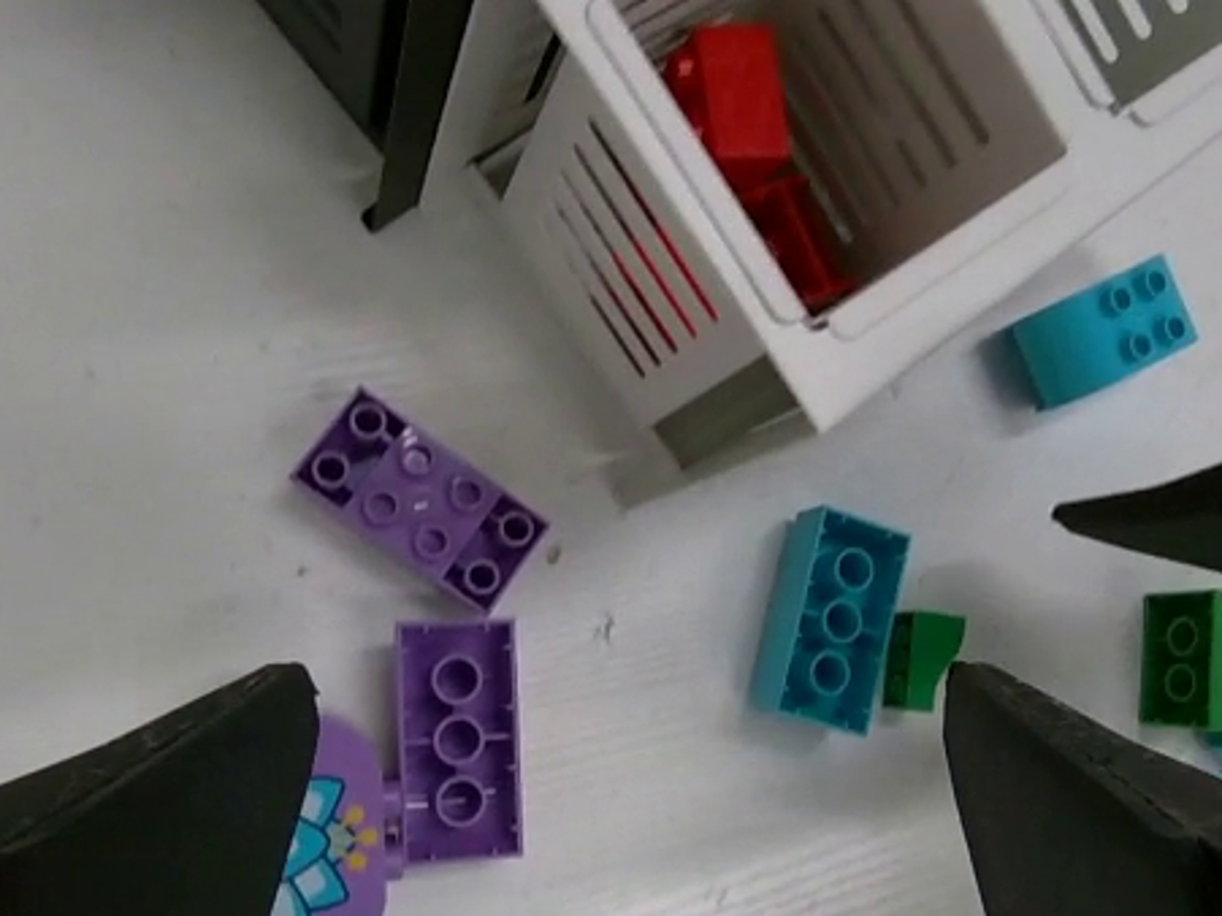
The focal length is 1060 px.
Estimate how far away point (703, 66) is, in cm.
24.1
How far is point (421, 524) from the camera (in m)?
0.28
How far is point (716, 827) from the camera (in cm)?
32.3
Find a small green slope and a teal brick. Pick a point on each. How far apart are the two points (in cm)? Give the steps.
Small green slope: pixel (928, 659), depth ≈ 33.4 cm
Teal brick: pixel (830, 616), depth ≈ 32.8 cm
Gap in the image plane ≈ 3.4 cm
Depth gap = 33.4 - 32.8 = 0.6 cm
Straight-line distance = √(gap in the image plane² + depth gap²) = √(3.4² + 0.6²) = 3.5 cm
